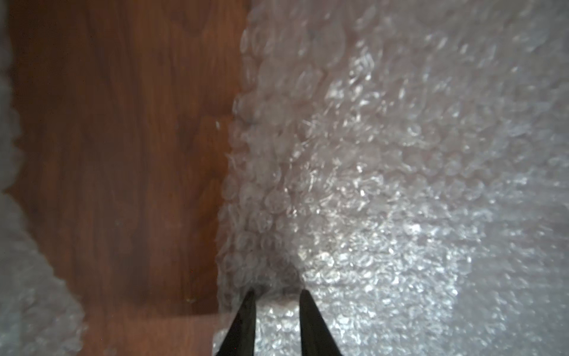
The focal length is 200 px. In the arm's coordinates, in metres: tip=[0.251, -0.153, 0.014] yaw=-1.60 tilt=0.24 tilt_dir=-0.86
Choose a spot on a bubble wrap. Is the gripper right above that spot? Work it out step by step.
Bubble wrap: pixel (396, 192)
Spot straight below the gripper: (281, 293)
Offset right in the image ≈ 0.049 m
Offset up in the image ≈ 0.047 m
Image right, in the arm's axes = (cos(yaw), sin(yaw)) = (cos(-1.60), sin(-1.60)) = (-0.029, -1.000)
Image up, in the arm's axes = (-sin(yaw), cos(yaw)) = (1.000, -0.029)
Move = offset right × image right + offset up × image up = 0.049 × (-0.029, -1.000) + 0.047 × (1.000, -0.029) = (0.046, -0.050) m
Goal = tip + move = (0.251, -0.153) + (0.046, -0.050) = (0.297, -0.203) m
Distance to move = √(0.046² + (-0.050)²) = 0.068 m
Lined up (within 0.02 m)? 0.068 ≥ 0.02, so no
